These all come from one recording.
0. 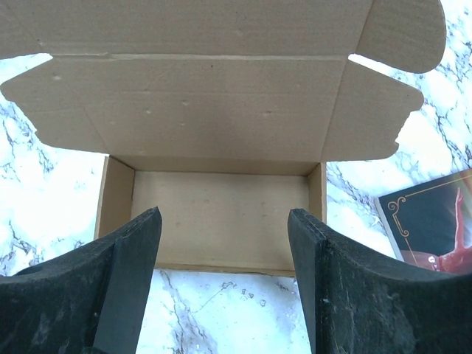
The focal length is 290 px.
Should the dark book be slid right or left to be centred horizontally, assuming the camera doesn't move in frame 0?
left
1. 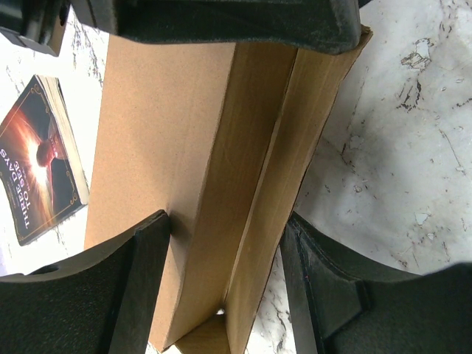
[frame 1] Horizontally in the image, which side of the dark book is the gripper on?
right
